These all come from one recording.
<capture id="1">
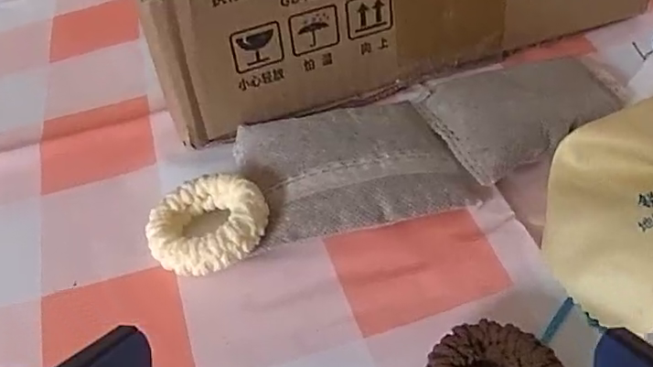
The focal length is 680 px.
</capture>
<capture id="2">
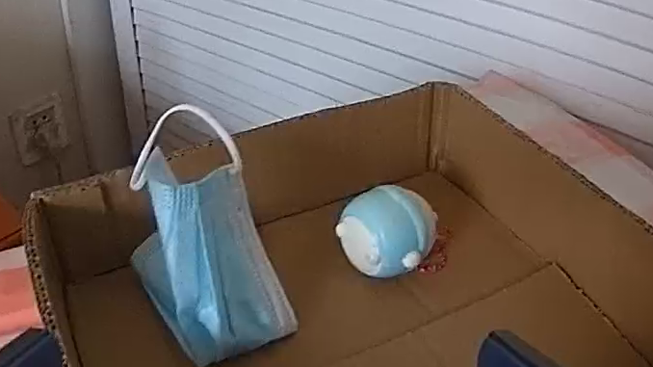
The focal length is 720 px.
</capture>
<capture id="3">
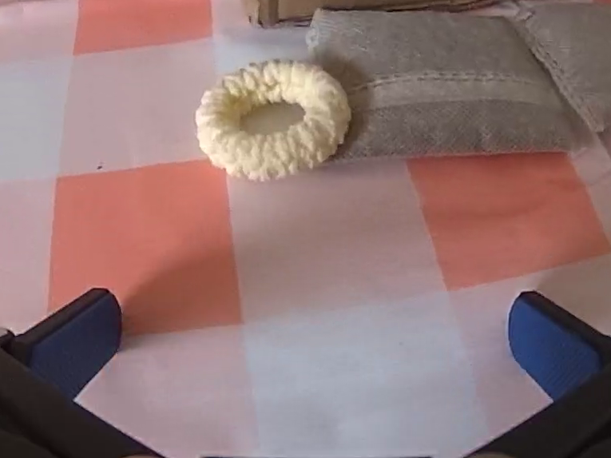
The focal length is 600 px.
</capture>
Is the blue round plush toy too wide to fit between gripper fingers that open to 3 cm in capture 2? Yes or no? yes
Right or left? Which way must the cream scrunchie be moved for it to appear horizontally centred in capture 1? right
